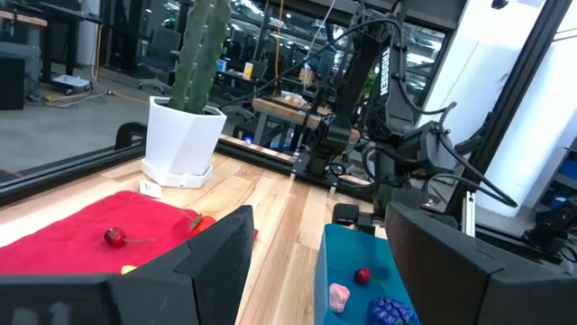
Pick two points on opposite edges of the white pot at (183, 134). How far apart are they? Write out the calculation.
Physical size ≈ 11.7 cm
Opposite edges: (147, 138), (213, 151)
Size in the image = √((213 - 147)² + (151 - 138)²) = 67 px
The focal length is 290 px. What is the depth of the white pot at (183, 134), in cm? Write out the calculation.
Depth = focal length × physical size / size in the image = 290 × 11.7 / 67 = 50.6 cm
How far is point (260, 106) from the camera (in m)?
2.055
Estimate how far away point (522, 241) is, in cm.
75.9
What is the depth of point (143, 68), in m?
4.802
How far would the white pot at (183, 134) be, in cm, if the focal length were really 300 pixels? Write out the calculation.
Depth = focal length × physical size / size in the image = 300 × 11.7 / 67 = 52.4 cm
